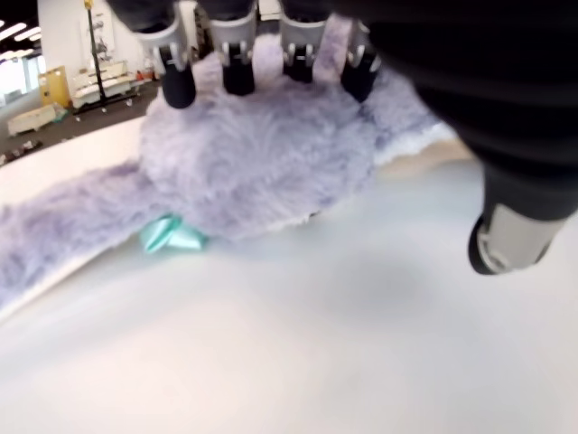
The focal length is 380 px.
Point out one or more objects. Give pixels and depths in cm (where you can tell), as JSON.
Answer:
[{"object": "teal bow", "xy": [167, 236], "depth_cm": 17.9}, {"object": "fur", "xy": [263, 157]}]

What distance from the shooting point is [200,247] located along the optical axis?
0.592 ft

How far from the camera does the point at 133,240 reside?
192mm

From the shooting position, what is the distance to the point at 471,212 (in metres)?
0.18

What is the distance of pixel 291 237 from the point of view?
18.1 cm

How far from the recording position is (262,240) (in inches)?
7.14

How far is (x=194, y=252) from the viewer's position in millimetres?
178
